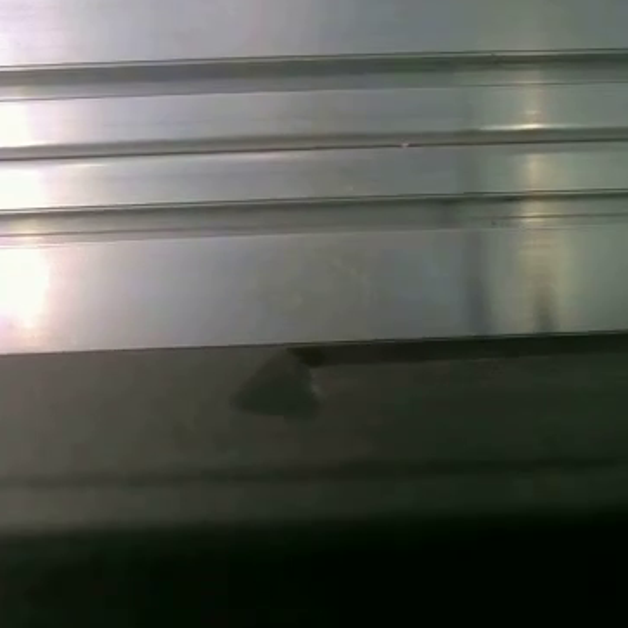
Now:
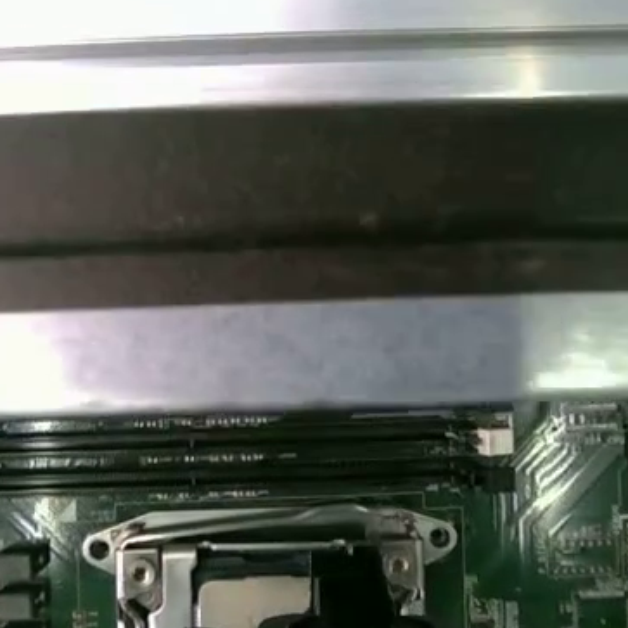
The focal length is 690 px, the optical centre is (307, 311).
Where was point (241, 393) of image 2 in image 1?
out of view
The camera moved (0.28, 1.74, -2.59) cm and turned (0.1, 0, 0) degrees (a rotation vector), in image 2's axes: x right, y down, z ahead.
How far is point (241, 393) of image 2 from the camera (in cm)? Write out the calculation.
In image 1: out of view, so can't triangulate
Depth ~ 4.2 cm
